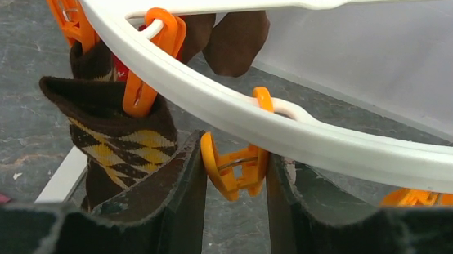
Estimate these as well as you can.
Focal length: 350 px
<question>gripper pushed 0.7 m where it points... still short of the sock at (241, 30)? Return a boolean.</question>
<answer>false</answer>
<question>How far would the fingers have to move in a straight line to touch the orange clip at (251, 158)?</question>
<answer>1.9 cm</answer>
